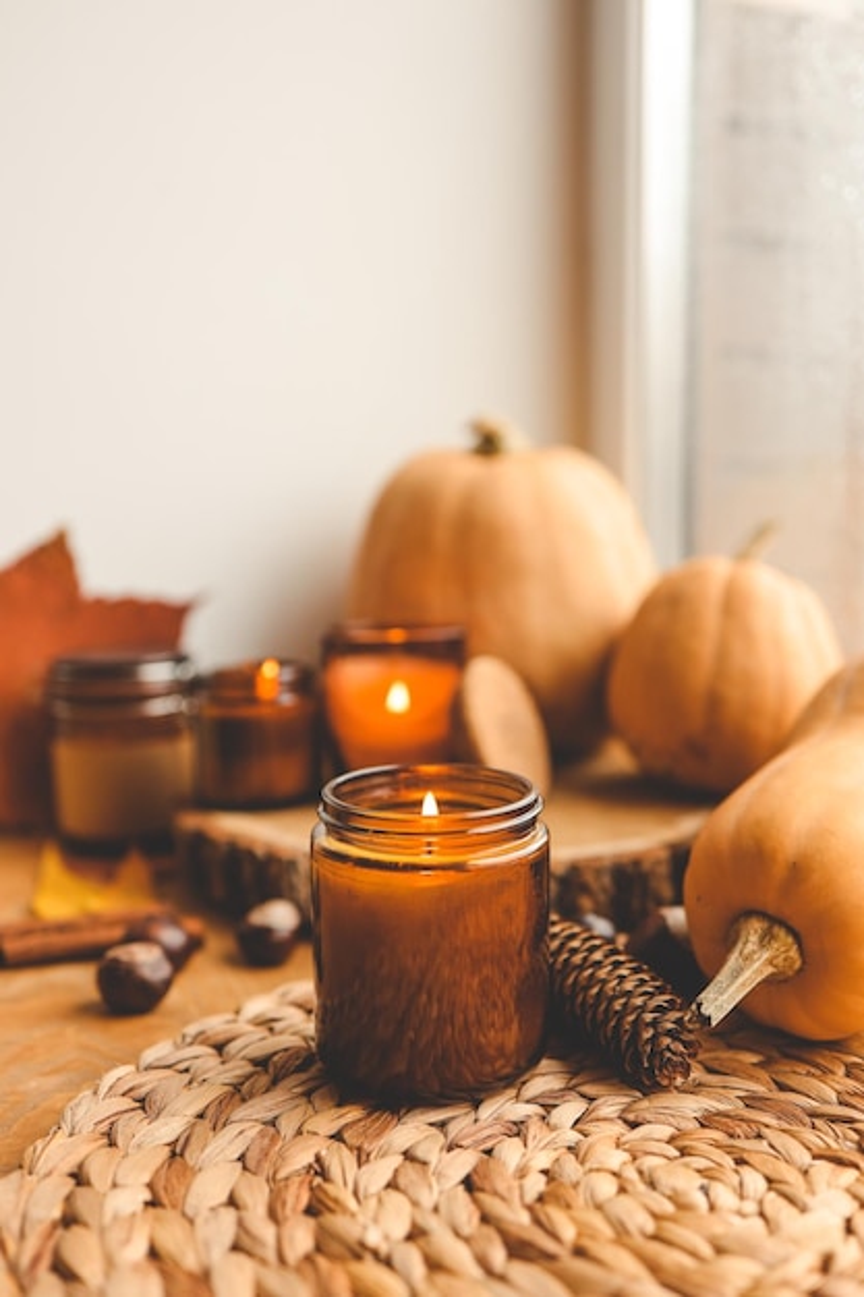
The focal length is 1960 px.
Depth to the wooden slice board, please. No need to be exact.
81 cm
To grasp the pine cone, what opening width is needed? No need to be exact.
3 cm
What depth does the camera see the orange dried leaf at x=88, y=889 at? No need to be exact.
81 cm
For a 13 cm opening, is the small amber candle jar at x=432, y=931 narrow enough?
yes
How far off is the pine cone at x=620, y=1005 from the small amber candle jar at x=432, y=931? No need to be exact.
7 cm
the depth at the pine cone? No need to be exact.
60 cm
